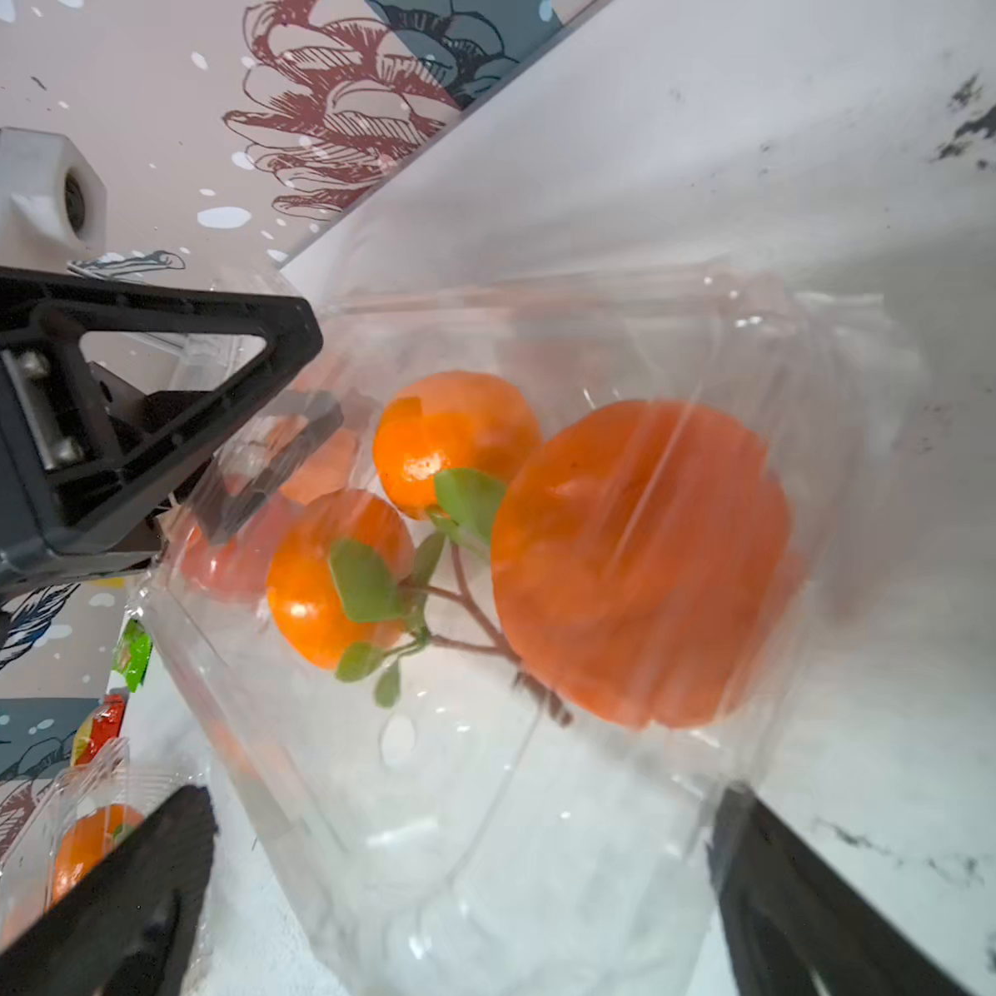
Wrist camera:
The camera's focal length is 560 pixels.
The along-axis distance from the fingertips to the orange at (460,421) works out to 11.3 cm.
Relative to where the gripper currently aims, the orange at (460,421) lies 0.1 cm to the left and 2.5 cm up.
